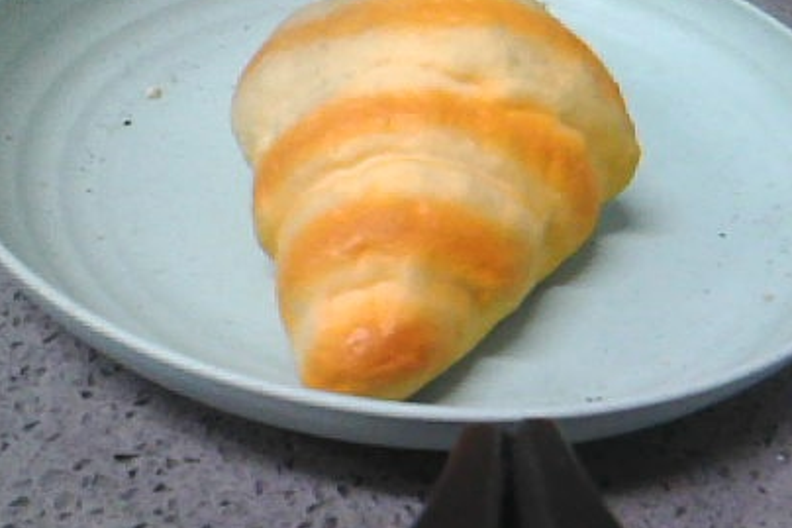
> Is the separation between the bread and the tool tip below 130 millimeters? Return JSON.
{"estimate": true}
> The pale green plate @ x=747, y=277 sideways from the fingers: how far in millimetres? Return JSON. Use signs: + is right.
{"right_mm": 51}
> What's the approach distance from the fingertips to the pale green plate in millimetres? Return JSON.
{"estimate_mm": 95}
